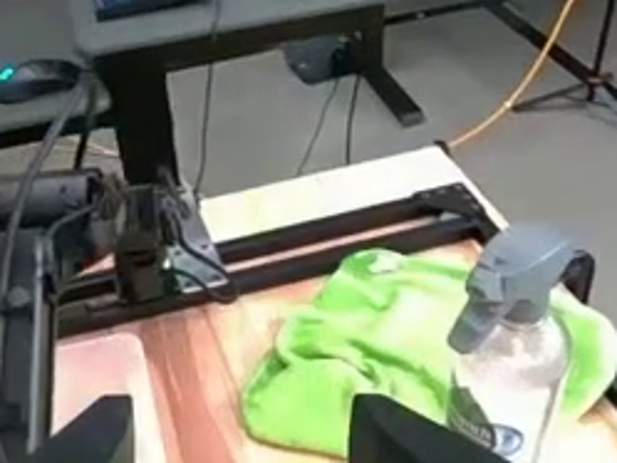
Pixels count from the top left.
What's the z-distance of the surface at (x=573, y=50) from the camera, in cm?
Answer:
Looks like 316.8cm.
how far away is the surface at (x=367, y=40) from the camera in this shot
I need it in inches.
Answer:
It's 122.8in away.
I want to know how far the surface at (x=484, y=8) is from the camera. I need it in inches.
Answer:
Somewhere near 139.3in.
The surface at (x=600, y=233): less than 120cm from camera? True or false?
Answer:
false
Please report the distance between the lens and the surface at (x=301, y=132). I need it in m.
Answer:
The depth is 2.819m.
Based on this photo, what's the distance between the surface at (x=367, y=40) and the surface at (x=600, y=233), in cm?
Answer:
Best guess: 121.5cm.
